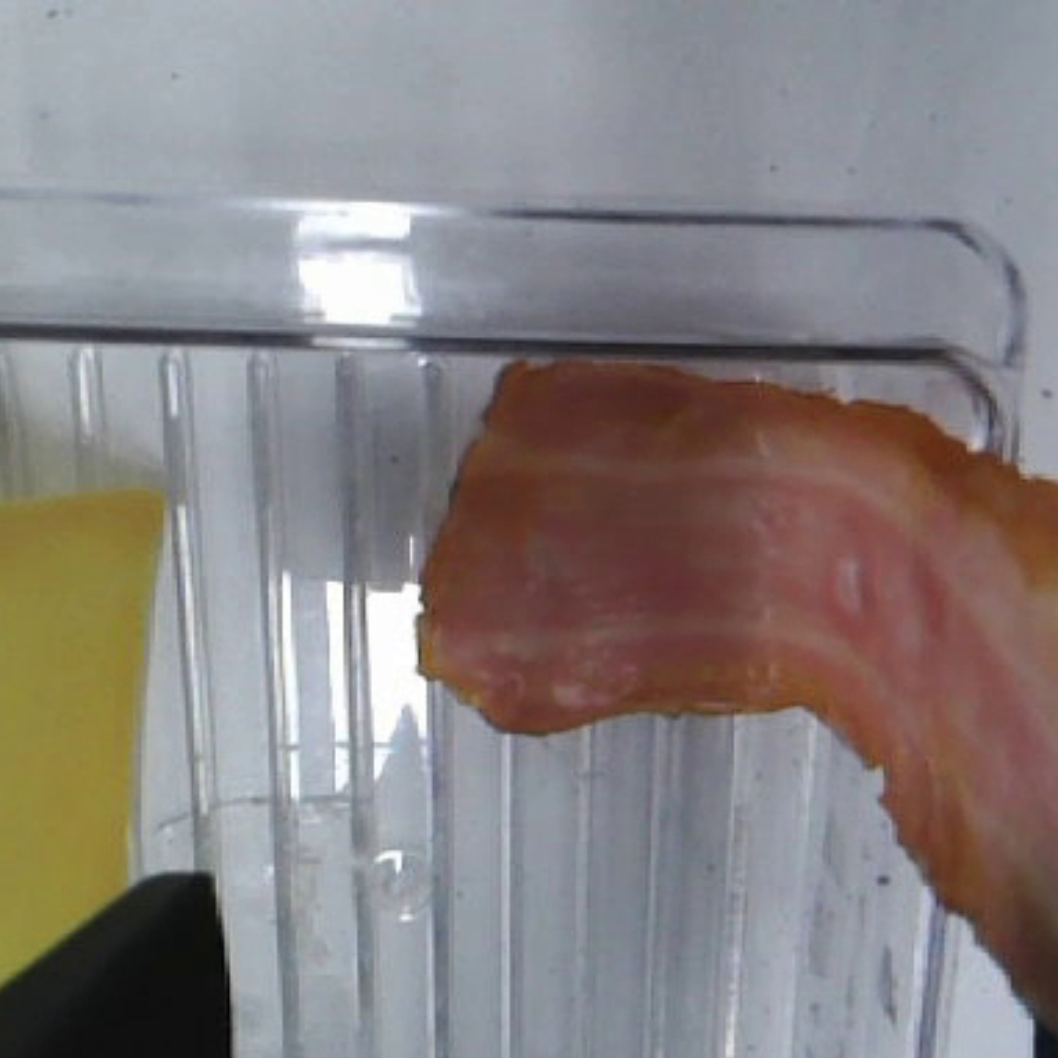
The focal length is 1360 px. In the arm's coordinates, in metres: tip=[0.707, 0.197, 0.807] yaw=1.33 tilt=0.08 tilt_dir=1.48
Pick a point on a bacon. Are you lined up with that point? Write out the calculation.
Bacon: at (671, 541)
Going straight down, the gripper lands at: (583, 673)
Offset right in the image ≈ 0.012 m
Offset up in the image ≈ 0.018 m
Image right, in the arm's axes = (cos(yaw), sin(yaw)) = (cos(1.33), sin(1.33)) = (0.238, 0.971)
Image up, in the arm's axes = (-sin(yaw), cos(yaw)) = (-0.971, 0.238)
Move = offset right * image right + offset up * image up = 0.012 * (0.238, 0.971) + 0.018 * (-0.971, 0.238) = (-0.015, 0.016) m
Goal = tip + move = (0.707, 0.197) + (-0.015, 0.016) = (0.692, 0.213) m
Distance to move = sqrt((-0.015)^2 + 0.016^2) = 0.022 m
Lined up (within 0.02 m)? 0.022 >= 0.02, so no
